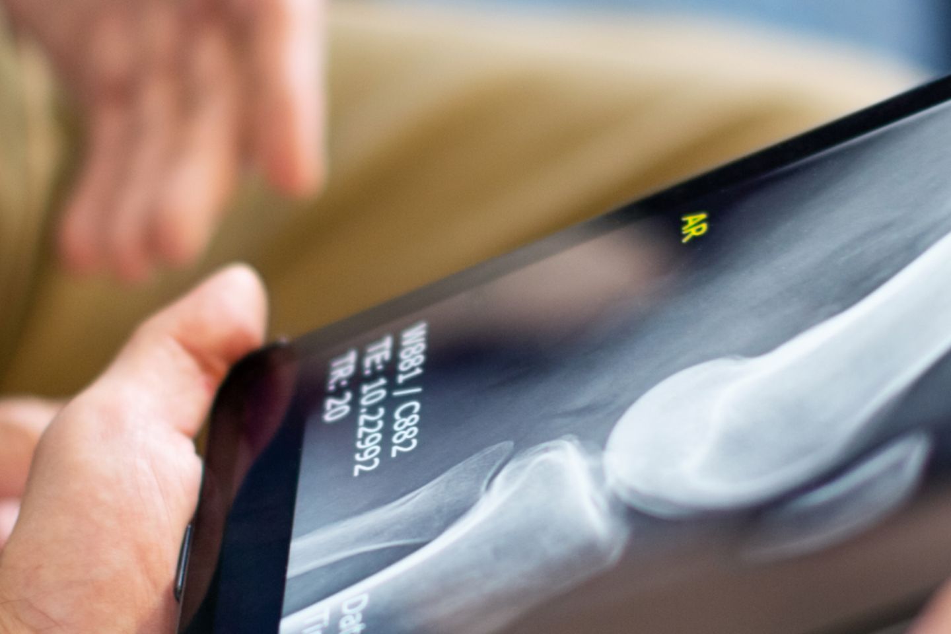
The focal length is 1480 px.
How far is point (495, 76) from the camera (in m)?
0.45
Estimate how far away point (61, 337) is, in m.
0.43
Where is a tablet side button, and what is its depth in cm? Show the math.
Pixel: (183, 564)
Endpoints: (177, 601), (189, 524)
Apparent span = sqrt((189 - 177)**2 + (601 - 524)**2) = 78 px
Physical span ~ 1.7 cm
Distance = focal length * physical span / apparent span = 1480 * 1.7 / 78 = 32.3 cm
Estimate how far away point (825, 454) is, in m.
0.28
